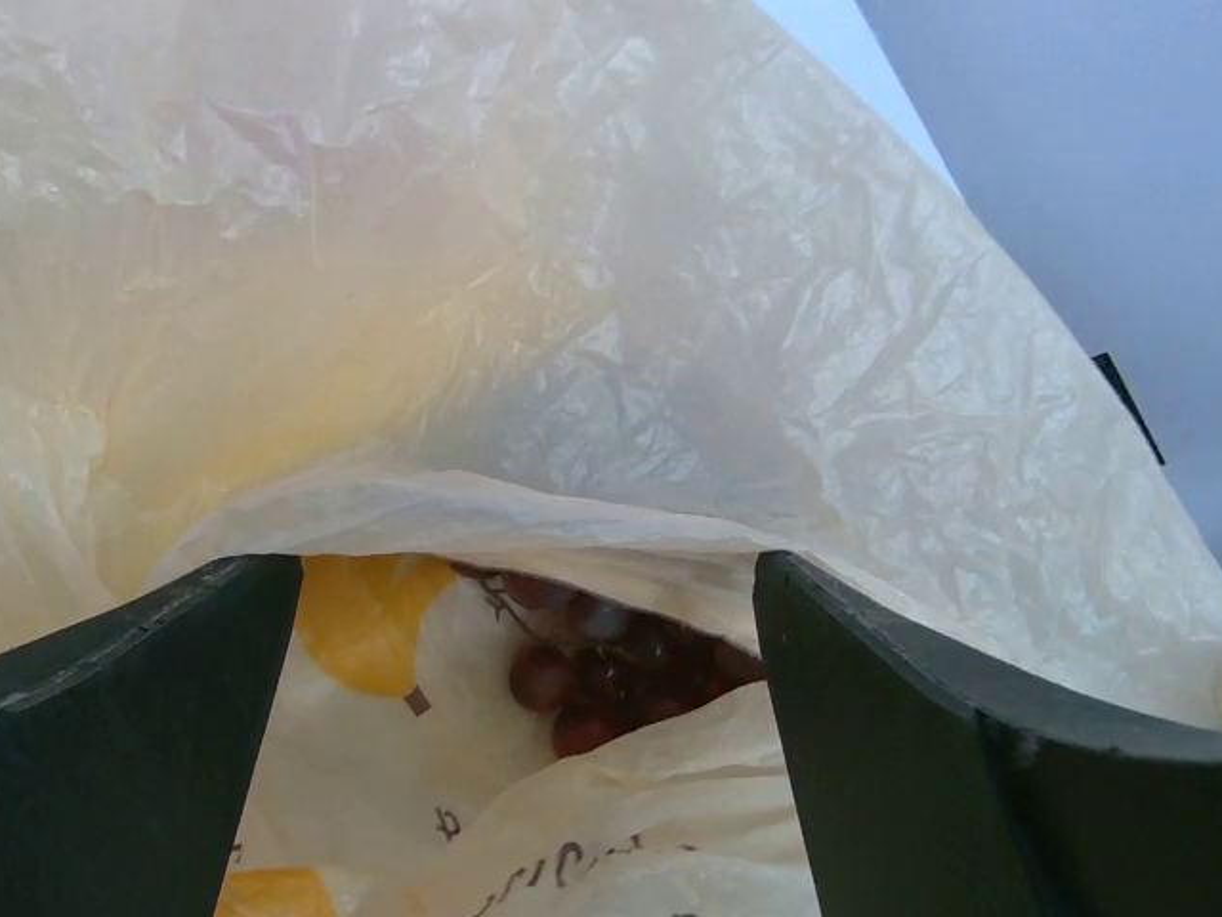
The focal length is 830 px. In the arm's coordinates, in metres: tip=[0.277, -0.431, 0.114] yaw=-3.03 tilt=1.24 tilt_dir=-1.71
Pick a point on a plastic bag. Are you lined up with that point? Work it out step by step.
Plastic bag: at (461, 277)
Spot straight below the gripper: (327, 606)
Gap right in the image ≈ 0.024 m
Gap up in the image ≈ 0.097 m
Image right, in the arm's axes = (cos(yaw), sin(yaw)) = (cos(-3.03), sin(-3.03)) = (-0.994, -0.111)
Image up, in the arm's axes = (-sin(yaw), cos(yaw)) = (0.111, -0.994)
Move = gap right * image right + gap up * image up = 0.024 * (-0.994, -0.111) + 0.097 * (0.111, -0.994) = (-0.013, -0.099) m
New position = tip + move = (0.277, -0.431) + (-0.013, -0.099) = (0.264, -0.530) m
Length of the move = sqrt((-0.013)^2 + (-0.099)^2) = 0.100 m
Lined up (within 0.02 m)? 0.100 >= 0.02, so no
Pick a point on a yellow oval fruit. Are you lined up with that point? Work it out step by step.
Yellow oval fruit: at (365, 593)
Spot straight below the gripper: (327, 606)
Gap right in the image ≈ 0.011 m
Gap up in the image ≈ 0.005 m
Image right, in the arm's axes = (cos(yaw), sin(yaw)) = (cos(-3.03), sin(-3.03)) = (-0.994, -0.111)
Image up, in the arm's axes = (-sin(yaw), cos(yaw)) = (0.111, -0.994)
Move = gap right * image right + gap up * image up = 0.011 * (-0.994, -0.111) + 0.005 * (0.111, -0.994) = (-0.010, -0.006) m
New position = tip + move = (0.277, -0.431) + (-0.010, -0.006) = (0.267, -0.437) m
Length of the move = sqrt((-0.010)^2 + (-0.006)^2) = 0.012 m
Lined up (within 0.02 m)? 0.012 < 0.02, so yes
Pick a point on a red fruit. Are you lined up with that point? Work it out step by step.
Red fruit: at (539, 669)
Spot straight below the gripper: (327, 606)
Gap right in the image ≈ 0.062 m
Gap up in the image ≈ -0.015 m
Image right, in the arm's axes = (cos(yaw), sin(yaw)) = (cos(-3.03), sin(-3.03)) = (-0.994, -0.111)
Image up, in the arm's axes = (-sin(yaw), cos(yaw)) = (0.111, -0.994)
Move = gap right * image right + gap up * image up = 0.062 * (-0.994, -0.111) + (-0.015) * (0.111, -0.994) = (-0.063, 0.008) m
New position = tip + move = (0.277, -0.431) + (-0.063, 0.008) = (0.214, -0.423) m
Length of the move = sqrt((-0.063)^2 + 0.008^2) = 0.064 m
Lined up (within 0.02 m)? 0.064 >= 0.02, so no
